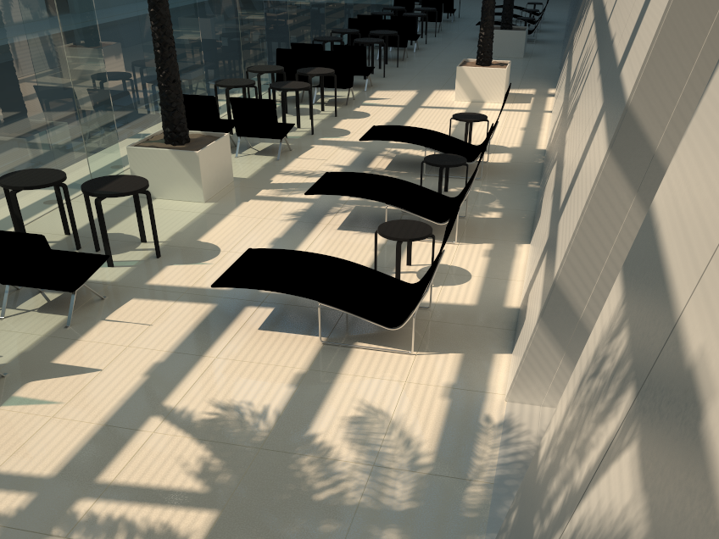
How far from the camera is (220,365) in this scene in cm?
616

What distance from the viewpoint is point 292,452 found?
5033 millimetres

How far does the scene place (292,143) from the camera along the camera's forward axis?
507 inches

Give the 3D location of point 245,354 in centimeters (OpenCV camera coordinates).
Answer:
(-98, 72, 633)

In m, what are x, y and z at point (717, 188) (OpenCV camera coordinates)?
(1.00, -0.22, 2.12)

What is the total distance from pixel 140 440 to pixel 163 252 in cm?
363

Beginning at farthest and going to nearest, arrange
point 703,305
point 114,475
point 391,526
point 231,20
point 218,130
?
point 231,20 > point 218,130 > point 114,475 > point 391,526 > point 703,305

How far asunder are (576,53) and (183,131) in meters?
6.70

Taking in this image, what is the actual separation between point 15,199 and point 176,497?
4.70 m

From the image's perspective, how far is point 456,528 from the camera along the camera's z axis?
4311 millimetres

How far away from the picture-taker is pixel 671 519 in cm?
151

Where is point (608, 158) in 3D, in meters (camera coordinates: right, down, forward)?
(1.55, -0.68, 4.82)

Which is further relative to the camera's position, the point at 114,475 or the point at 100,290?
the point at 100,290

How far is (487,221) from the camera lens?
30.9 ft

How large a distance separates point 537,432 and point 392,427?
3.50ft

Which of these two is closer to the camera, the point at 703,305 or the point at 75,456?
the point at 703,305

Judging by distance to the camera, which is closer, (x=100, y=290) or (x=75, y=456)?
(x=75, y=456)

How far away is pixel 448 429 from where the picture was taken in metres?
5.29

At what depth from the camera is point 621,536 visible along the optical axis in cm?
178

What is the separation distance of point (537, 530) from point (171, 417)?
341cm

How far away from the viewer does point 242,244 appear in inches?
343

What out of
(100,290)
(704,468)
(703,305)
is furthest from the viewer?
(100,290)

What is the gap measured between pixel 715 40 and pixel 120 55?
8.75m
